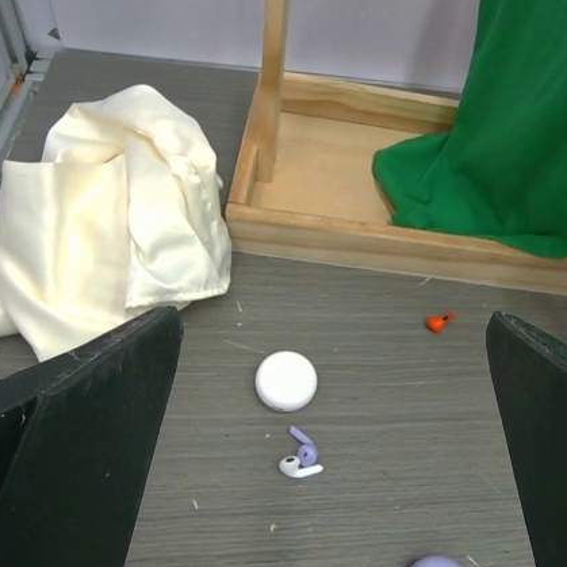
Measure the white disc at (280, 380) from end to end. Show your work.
Physical size ≈ 4.8 cm
Endpoints: (256, 380), (317, 380)
Size in the image = 317 - 256 = 61 px
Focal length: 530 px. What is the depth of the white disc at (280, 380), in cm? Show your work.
Distance = focal length · physical size / size in the image = 530 · 4.8 / 61 = 41.7 cm
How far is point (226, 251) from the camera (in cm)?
46.8
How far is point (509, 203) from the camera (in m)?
0.517
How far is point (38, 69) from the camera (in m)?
0.662
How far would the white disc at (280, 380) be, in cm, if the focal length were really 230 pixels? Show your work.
Distance = focal length · physical size / size in the image = 230 · 4.8 / 61 = 18.1 cm
